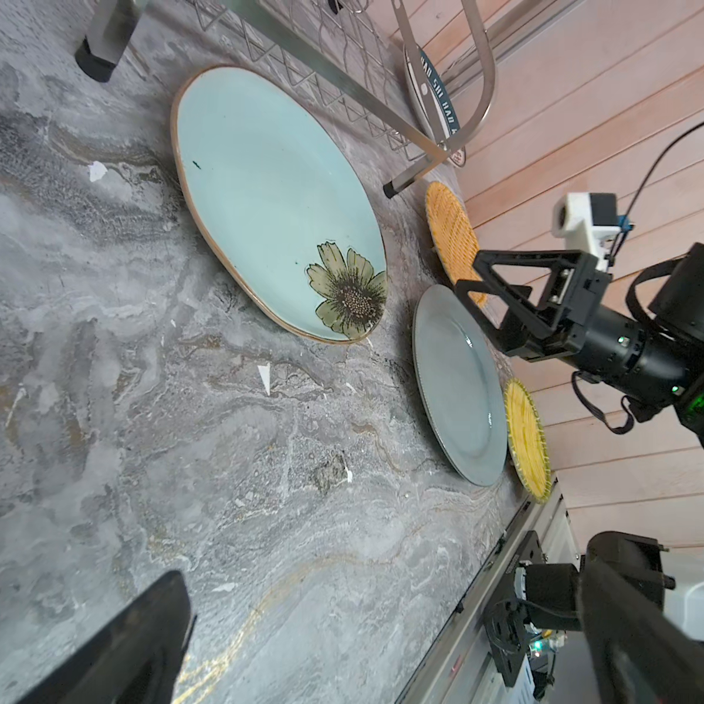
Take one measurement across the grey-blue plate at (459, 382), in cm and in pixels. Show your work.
Physical size: about 21.4 cm
Edge pixels: (429, 288), (490, 484)
Apparent size = sqrt((490 - 429)^2 + (484 - 288)^2) = 205 px
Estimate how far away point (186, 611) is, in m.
0.093
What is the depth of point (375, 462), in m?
0.315
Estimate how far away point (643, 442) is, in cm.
66.1
